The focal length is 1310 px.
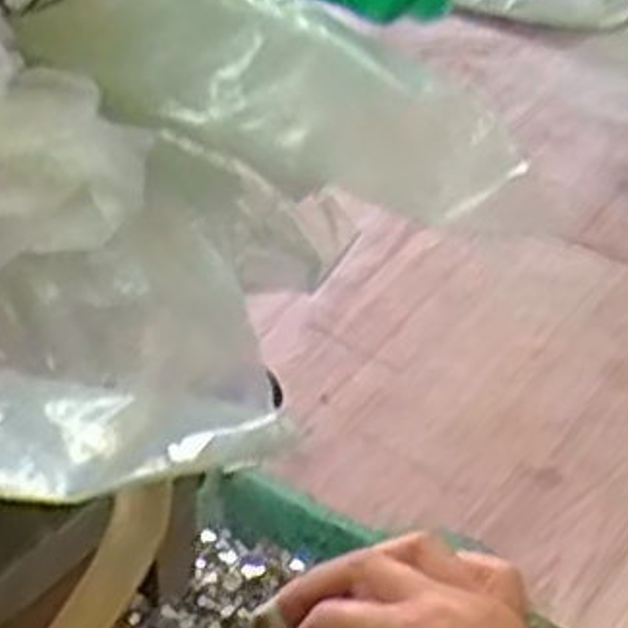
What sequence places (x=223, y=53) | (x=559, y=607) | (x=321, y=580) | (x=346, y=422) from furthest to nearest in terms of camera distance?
(x=346, y=422) → (x=559, y=607) → (x=321, y=580) → (x=223, y=53)

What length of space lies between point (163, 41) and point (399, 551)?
0.333 metres

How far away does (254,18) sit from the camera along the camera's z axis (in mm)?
146

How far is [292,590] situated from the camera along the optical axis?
0.458 m

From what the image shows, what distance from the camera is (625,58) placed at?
0.994 metres

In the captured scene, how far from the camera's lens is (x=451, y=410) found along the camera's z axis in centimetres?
67.1

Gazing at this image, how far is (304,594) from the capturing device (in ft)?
1.498

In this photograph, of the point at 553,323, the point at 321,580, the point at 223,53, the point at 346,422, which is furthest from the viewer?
the point at 553,323

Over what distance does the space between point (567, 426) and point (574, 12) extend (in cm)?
43.4

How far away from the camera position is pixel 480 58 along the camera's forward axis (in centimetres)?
94.2

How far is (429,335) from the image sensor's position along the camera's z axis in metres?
0.713

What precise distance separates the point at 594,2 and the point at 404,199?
871 millimetres

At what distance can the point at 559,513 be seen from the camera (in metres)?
0.623

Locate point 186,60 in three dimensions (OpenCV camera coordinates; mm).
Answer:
(-14, -29, 147)

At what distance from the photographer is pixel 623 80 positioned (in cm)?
95.4

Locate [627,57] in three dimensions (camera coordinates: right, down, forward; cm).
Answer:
(23.9, -19.6, 99.4)

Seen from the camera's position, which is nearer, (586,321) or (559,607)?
(559,607)

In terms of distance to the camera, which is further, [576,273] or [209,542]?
[576,273]

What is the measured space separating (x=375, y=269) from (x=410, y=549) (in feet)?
1.012

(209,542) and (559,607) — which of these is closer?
(209,542)

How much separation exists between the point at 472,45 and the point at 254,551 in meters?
0.560

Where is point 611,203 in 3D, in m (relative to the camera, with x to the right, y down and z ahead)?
(0.188, -0.070, 0.826)
